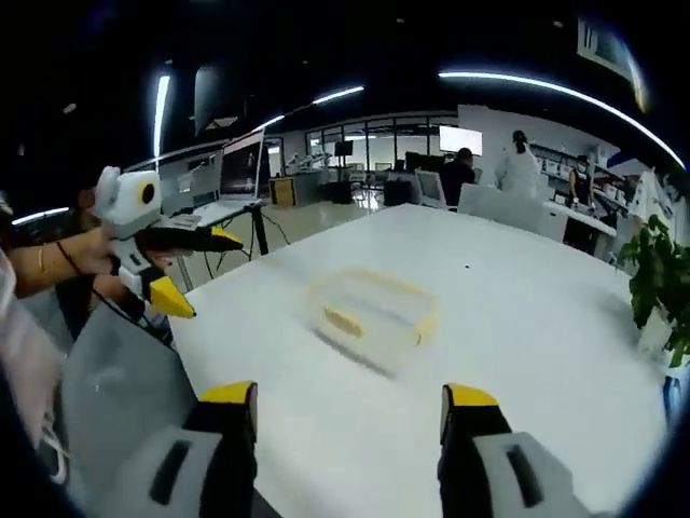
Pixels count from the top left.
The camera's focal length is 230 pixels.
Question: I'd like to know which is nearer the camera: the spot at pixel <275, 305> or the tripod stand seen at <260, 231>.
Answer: the spot at pixel <275, 305>

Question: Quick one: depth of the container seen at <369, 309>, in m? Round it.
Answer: 0.40 m

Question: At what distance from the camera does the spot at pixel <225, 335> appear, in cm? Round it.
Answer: 35 cm

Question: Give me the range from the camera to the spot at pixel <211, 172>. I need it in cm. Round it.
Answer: 461 cm

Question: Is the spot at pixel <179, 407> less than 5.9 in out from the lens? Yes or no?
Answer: no

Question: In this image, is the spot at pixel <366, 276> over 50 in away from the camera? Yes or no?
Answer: no

